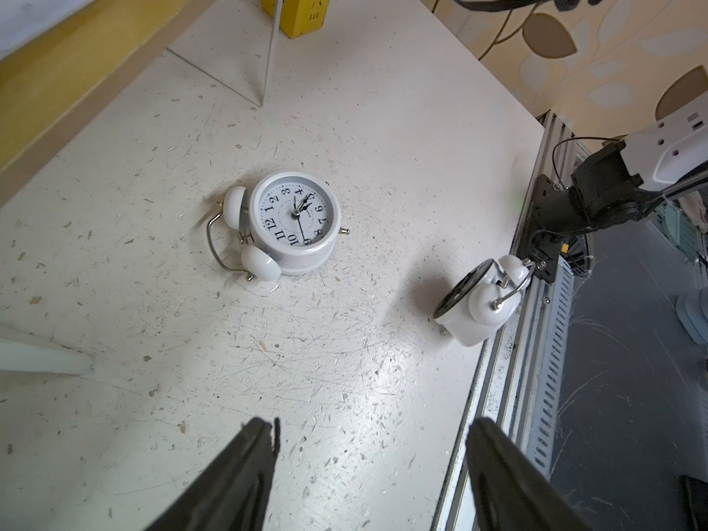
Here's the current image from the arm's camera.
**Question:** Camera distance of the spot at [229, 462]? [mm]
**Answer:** 75 millimetres

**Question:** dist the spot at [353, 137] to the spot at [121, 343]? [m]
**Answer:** 0.307 metres

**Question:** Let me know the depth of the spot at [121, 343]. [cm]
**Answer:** 23.0 centimetres

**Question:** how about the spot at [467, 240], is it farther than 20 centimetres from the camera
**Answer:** yep

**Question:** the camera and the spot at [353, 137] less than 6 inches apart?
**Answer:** nope

